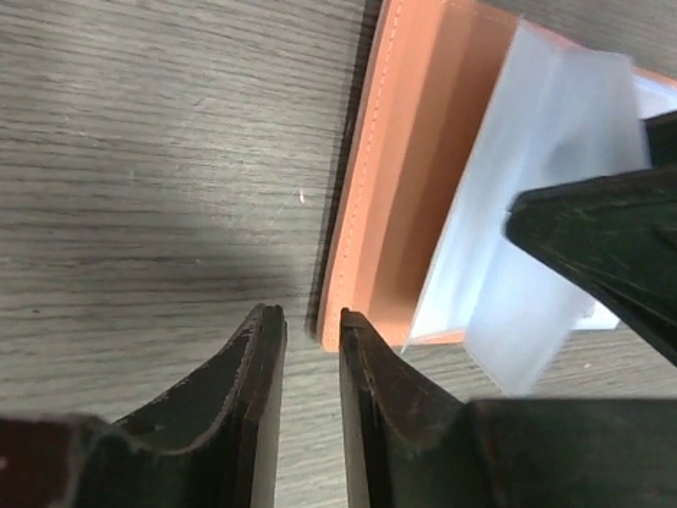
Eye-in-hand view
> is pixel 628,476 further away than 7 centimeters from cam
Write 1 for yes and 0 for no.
0
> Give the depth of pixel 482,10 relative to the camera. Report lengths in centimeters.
15.8 centimeters or so.
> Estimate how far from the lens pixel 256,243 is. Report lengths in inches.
The camera is 5.9 inches from pixel 256,243.
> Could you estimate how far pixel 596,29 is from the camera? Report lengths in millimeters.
Maybe 198 millimeters.
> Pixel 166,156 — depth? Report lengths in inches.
Roughly 5.1 inches.
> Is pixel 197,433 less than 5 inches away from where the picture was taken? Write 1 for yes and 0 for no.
1
